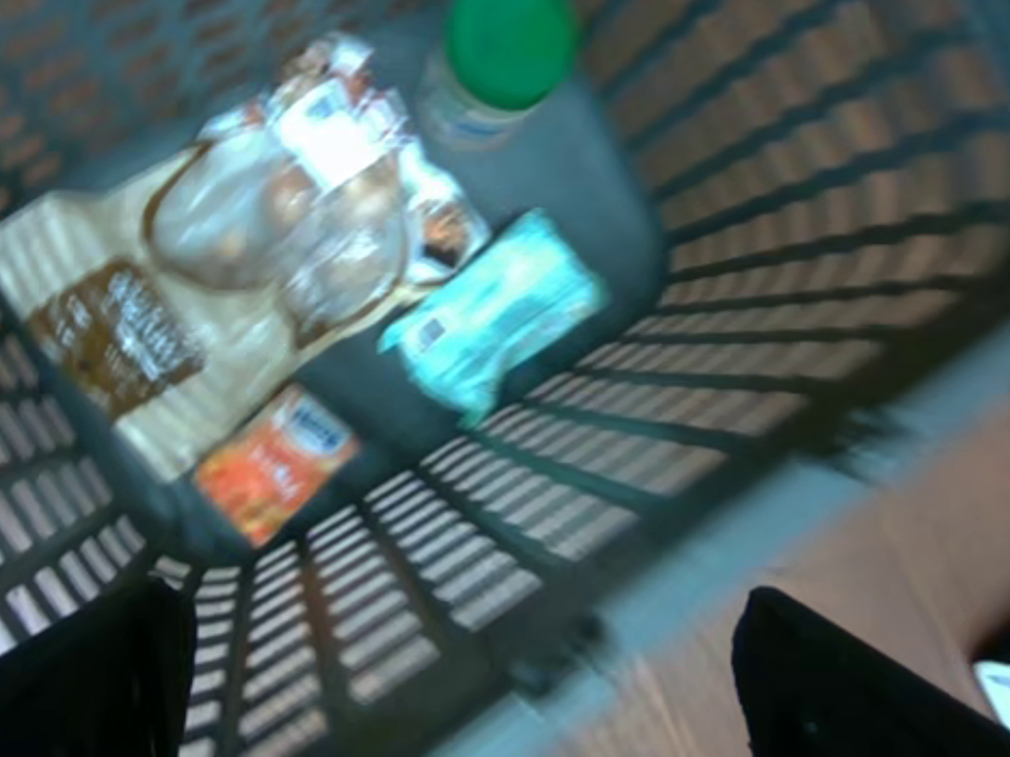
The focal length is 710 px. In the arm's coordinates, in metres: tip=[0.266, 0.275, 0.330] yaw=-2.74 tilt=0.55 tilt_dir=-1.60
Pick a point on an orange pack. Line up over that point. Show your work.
Orange pack: at (275, 459)
Going straight down, the gripper lands at: (320, 452)
Error right in the image ≈ -0.023 m
Error up in the image ≈ -0.004 m
Image right, in the arm's axes = (cos(yaw), sin(yaw)) = (cos(-2.74), sin(-2.74)) = (-0.920, -0.391)
Image up, in the arm's axes = (-sin(yaw), cos(yaw)) = (0.391, -0.920)
Move = error right × image right + error up × image up = -0.023 × (-0.920, -0.391) + (-0.004) × (0.391, -0.920) = (0.020, 0.013) m
Target = tip + move = (0.266, 0.275) + (0.020, 0.013) = (0.286, 0.288) m
Length of the move = √(0.020² + 0.013²) = 0.024 m
Lined up already (within 0.02 m)? 0.024 ≥ 0.02, so no
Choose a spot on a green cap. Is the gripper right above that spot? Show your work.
Green cap: at (509, 33)
Going straight down, the gripper lands at: (320, 452)
Error right in the image ≈ 0.086 m
Error up in the image ≈ 0.210 m
Image right, in the arm's axes = (cos(yaw), sin(yaw)) = (cos(-2.74), sin(-2.74)) = (-0.920, -0.391)
Image up, in the arm's axes = (-sin(yaw), cos(yaw)) = (0.391, -0.920)
Move = error right × image right + error up × image up = 0.086 × (-0.920, -0.391) + 0.210 × (0.391, -0.920) = (0.003, -0.227) m
Target = tip + move = (0.266, 0.275) + (0.003, -0.227) = (0.269, 0.048) m
Length of the move = √(0.003² + (-0.227)²) = 0.227 m
Lined up (within 0.02 m)? 0.227 ≥ 0.02, so no
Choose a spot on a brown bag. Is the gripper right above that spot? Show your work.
Brown bag: at (120, 336)
Going straight down, the gripper lands at: (320, 452)
Error right in the image ≈ -0.101 m
Error up in the image ≈ 0.059 m
Image right, in the arm's axes = (cos(yaw), sin(yaw)) = (cos(-2.74), sin(-2.74)) = (-0.920, -0.391)
Image up, in the arm's axes = (-sin(yaw), cos(yaw)) = (0.391, -0.920)
Move = error right × image right + error up × image up = -0.101 × (-0.920, -0.391) + 0.059 × (0.391, -0.920) = (0.116, -0.015) m
Target = tip + move = (0.266, 0.275) + (0.116, -0.015) = (0.382, 0.260) m
Length of the move = √(0.116² + (-0.015)²) = 0.117 m
Lined up (within 0.02 m)? 0.117 ≥ 0.02, so no
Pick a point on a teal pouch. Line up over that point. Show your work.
Teal pouch: at (498, 312)
Going straight down, the gripper lands at: (320, 452)
Error right in the image ≈ 0.100 m
Error up in the image ≈ 0.078 m
Image right, in the arm's axes = (cos(yaw), sin(yaw)) = (cos(-2.74), sin(-2.74)) = (-0.920, -0.391)
Image up, in the arm's axes = (-sin(yaw), cos(yaw)) = (0.391, -0.920)
Move = error right × image right + error up × image up = 0.100 × (-0.920, -0.391) + 0.078 × (0.391, -0.920) = (-0.062, -0.111) m
Target = tip + move = (0.266, 0.275) + (-0.062, -0.111) = (0.204, 0.164) m
Length of the move = √((-0.062)² + (-0.111)²) = 0.127 m
Lined up already (within 0.02 m)? 0.127 ≥ 0.02, so no
